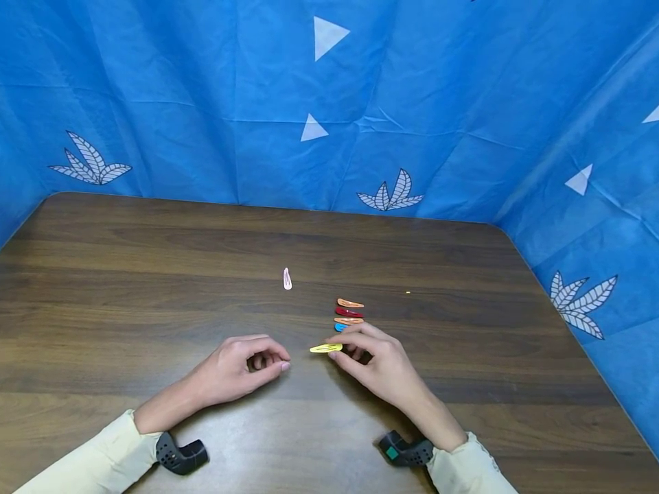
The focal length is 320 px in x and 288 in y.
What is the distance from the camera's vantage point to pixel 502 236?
2.507 ft

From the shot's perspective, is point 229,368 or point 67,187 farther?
point 67,187

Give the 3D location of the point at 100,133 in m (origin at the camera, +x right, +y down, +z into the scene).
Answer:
(-0.403, -0.222, 0.513)

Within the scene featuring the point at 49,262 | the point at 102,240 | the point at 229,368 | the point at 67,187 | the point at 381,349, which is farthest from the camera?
the point at 67,187

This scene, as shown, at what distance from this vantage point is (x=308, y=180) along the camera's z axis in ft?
2.08

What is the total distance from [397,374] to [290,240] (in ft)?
1.08

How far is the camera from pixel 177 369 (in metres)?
0.42

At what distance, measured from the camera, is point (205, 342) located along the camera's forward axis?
0.45 metres

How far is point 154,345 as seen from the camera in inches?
17.02

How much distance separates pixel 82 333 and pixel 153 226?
0.25 m

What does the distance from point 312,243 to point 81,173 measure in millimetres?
483

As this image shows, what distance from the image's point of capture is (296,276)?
56.7 centimetres

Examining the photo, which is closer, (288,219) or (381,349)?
(381,349)

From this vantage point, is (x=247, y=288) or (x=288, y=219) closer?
(x=247, y=288)

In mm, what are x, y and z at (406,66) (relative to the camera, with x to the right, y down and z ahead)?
(112, -294, 482)

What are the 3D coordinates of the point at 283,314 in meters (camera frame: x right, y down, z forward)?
(-0.076, 0.122, 0.513)

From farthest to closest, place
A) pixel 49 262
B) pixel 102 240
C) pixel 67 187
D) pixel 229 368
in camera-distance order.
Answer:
pixel 67 187, pixel 102 240, pixel 49 262, pixel 229 368

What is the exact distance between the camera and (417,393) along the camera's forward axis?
1.329 ft

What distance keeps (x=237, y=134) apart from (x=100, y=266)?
13.47 inches

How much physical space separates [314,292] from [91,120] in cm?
50.4

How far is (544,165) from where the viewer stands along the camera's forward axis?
27.26 inches

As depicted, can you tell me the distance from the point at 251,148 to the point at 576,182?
58.7 centimetres

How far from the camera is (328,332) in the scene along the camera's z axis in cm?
50.9
